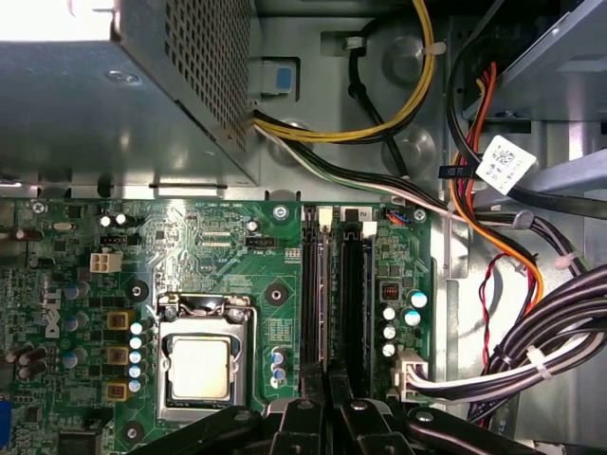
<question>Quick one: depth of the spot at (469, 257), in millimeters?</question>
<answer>approx. 204 mm</answer>
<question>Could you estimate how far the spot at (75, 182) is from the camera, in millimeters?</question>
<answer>approx. 203 mm</answer>
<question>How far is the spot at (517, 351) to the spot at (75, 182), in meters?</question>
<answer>approx. 0.224 m</answer>
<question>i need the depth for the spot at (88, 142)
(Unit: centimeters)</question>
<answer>approx. 12.2 cm</answer>
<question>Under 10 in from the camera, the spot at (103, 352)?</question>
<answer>yes</answer>
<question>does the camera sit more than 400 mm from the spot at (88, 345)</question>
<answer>no</answer>
